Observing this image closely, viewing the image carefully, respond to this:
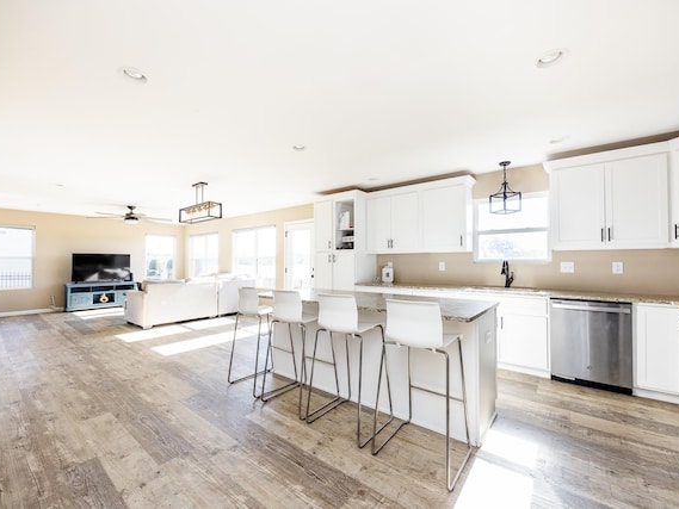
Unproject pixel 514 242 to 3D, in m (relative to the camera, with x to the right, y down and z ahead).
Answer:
(2.29, -0.16, 4.20)

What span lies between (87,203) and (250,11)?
6.75m

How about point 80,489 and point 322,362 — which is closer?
point 80,489

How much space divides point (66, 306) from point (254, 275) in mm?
4452

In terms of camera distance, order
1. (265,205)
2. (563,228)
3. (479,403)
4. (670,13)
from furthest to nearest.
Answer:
(265,205), (563,228), (479,403), (670,13)

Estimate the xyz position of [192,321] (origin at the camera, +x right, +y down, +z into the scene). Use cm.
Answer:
(-298, 135, 636)

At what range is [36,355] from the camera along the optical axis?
409 cm

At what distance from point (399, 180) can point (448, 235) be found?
44.7 inches

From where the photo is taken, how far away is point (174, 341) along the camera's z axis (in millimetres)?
4848

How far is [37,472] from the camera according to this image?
187 centimetres

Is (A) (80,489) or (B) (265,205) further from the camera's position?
(B) (265,205)

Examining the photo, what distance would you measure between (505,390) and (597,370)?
0.92 m

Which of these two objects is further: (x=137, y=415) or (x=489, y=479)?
(x=137, y=415)

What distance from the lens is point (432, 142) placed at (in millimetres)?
3346

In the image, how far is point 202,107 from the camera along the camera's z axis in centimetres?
256

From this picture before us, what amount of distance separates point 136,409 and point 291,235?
4.78m

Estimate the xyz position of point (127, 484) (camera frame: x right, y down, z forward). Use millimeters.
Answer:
(-1213, 1313, 1782)

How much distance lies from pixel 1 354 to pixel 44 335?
1075mm

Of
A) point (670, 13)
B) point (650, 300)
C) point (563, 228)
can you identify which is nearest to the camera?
point (670, 13)

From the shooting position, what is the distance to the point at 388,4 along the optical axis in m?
1.54

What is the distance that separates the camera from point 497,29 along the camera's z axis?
172cm

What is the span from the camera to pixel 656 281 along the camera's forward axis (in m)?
3.35

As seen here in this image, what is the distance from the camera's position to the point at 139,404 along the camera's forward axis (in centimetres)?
275
